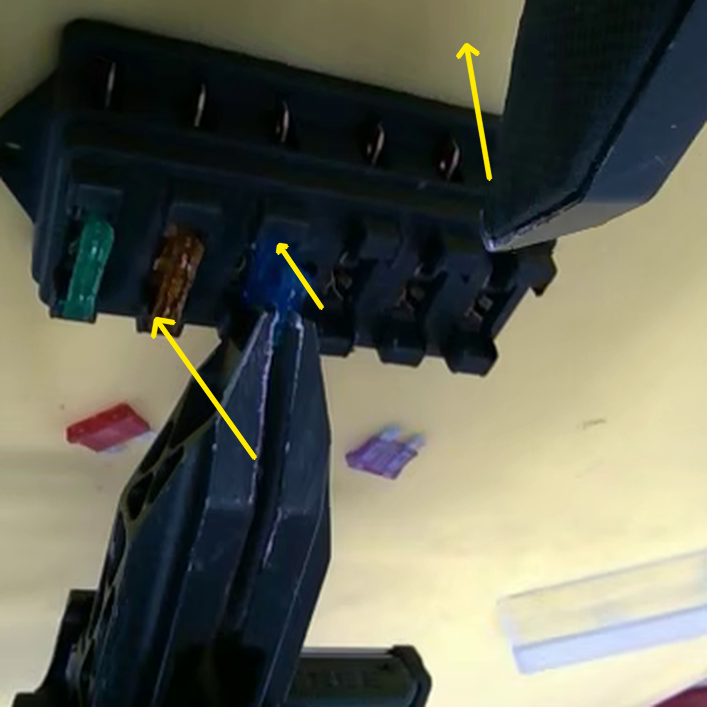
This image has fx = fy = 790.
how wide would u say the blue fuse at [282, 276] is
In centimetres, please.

1.1 centimeters

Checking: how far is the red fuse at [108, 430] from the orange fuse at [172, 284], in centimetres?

10.2 centimeters

